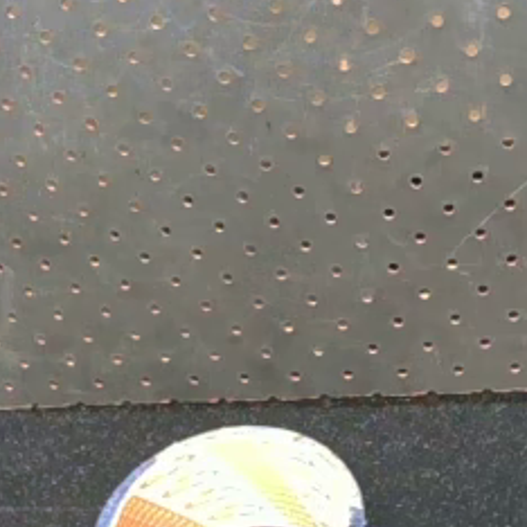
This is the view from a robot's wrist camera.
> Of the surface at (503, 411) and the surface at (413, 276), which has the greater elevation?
The surface at (413, 276).
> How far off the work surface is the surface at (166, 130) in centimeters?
13.6 cm.
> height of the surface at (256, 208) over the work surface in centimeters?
9.8 cm.
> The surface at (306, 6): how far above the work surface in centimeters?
17.8 cm.
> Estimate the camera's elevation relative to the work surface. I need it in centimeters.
22.9 cm.
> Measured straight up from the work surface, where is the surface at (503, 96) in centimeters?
13.6 cm.
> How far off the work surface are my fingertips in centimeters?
15.2 cm.
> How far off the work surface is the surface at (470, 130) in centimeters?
12.4 cm.
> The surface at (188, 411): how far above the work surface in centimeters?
0.0 cm.
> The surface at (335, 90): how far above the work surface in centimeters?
14.5 cm.
